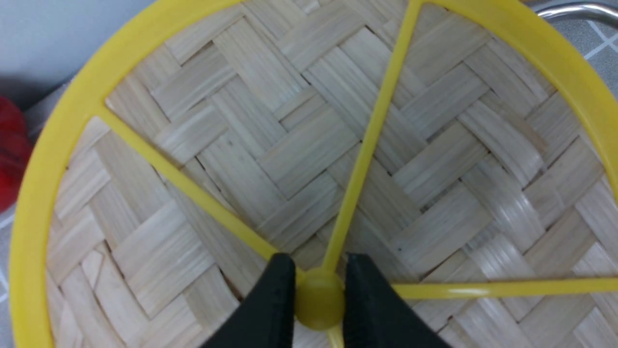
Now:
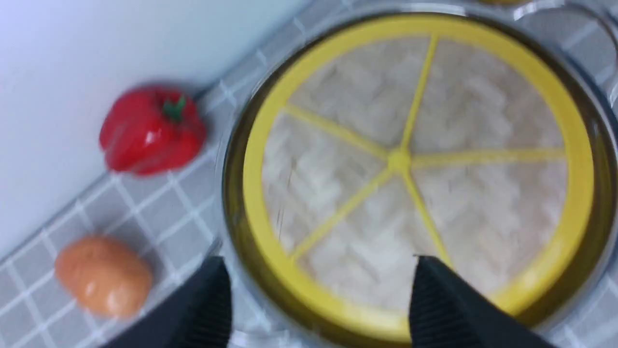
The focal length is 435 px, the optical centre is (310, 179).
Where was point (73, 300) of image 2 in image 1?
out of view
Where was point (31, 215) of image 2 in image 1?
out of view
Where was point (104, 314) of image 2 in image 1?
out of view
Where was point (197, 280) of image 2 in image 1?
on the gripper
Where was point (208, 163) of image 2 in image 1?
hidden
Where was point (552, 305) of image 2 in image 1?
out of view
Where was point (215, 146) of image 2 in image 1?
hidden
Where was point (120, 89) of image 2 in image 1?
out of view
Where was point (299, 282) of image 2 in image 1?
out of view
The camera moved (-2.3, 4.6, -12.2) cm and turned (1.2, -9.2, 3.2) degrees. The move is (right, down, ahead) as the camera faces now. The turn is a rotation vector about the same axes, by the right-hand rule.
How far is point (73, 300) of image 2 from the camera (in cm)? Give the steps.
Same point in image 1: out of view, so can't triangulate
Depth by eye ~ 41.5 cm
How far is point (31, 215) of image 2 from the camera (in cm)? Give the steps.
Same point in image 1: out of view, so can't triangulate
Depth by eye ~ 40.5 cm
